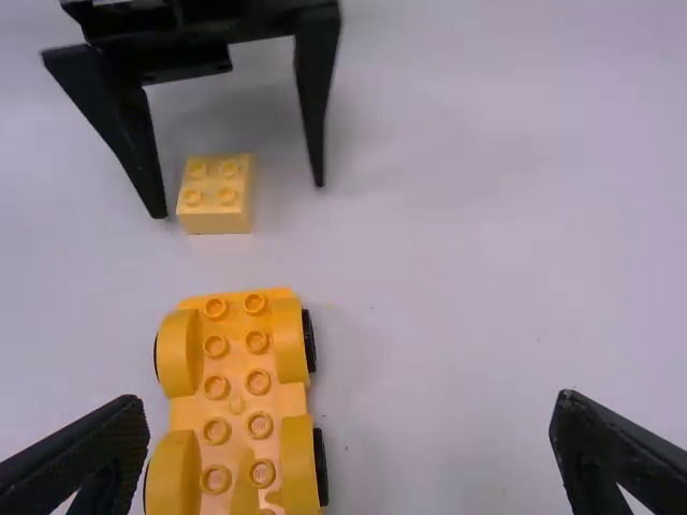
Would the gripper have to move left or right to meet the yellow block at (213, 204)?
left

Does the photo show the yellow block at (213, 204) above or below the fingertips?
above

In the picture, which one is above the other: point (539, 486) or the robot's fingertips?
the robot's fingertips

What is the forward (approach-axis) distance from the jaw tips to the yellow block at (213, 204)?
approx. 0.125 m

